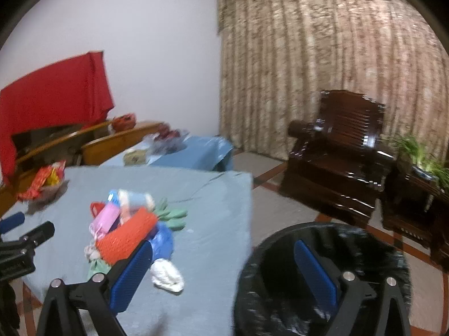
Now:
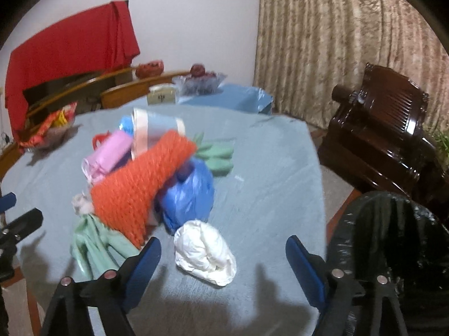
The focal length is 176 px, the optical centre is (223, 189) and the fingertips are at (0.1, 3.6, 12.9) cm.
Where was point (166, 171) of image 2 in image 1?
[143, 232]
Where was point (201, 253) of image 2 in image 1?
[163, 274]
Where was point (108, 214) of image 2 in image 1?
[112, 258]
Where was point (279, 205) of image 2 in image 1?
[214, 246]
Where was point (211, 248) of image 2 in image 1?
[168, 272]
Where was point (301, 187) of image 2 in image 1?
[230, 232]
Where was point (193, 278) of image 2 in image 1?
[162, 290]
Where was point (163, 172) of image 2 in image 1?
[141, 233]
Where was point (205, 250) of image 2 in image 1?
[165, 273]
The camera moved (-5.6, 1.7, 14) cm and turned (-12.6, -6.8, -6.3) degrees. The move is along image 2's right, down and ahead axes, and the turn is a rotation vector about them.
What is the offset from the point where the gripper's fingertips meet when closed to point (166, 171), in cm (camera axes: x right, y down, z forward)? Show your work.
Match in image 1: (143, 232)
Lens distortion: too large to triangulate
Estimated depth: about 16.1 cm
Right of the camera: about -5.5 cm
Down from the camera: about -1.8 cm
From the fingertips = (right, down, depth) - fingertips = (-5.5, -1.8, 16.1) - (0.1, 3.6, 12.9) = (-5.6, -5.4, 3.2) cm
Would closing now pinch that exact spot? no
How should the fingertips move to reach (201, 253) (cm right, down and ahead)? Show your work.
Match in image 1: (163, 274)
Lens distortion: too large to triangulate
Estimated depth: about 13.5 cm
Right of the camera: about -1.8 cm
Down from the camera: about 5.1 cm
From the fingertips = (right, down, depth) - fingertips = (-1.8, 5.1, 13.5) - (0.1, 3.6, 12.9) = (-1.9, 1.5, 0.6) cm
Would closing now pinch that exact spot? maybe
